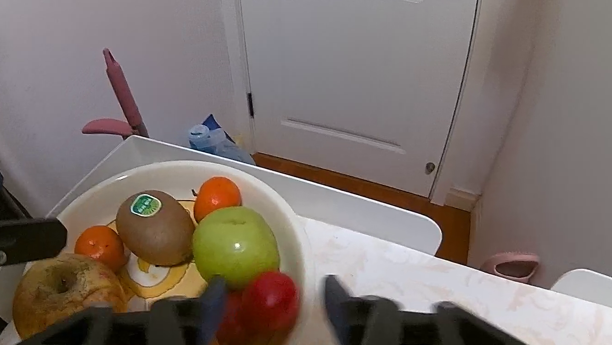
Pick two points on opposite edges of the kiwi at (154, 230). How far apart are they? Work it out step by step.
Real size ≈ 5.1 cm
Edge pixels: (151, 264), (158, 190)
Size in pixels = √((158 - 151)² + (264 - 190)²) = 74 px
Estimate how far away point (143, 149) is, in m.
0.29
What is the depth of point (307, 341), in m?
0.20
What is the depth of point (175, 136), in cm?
107.3
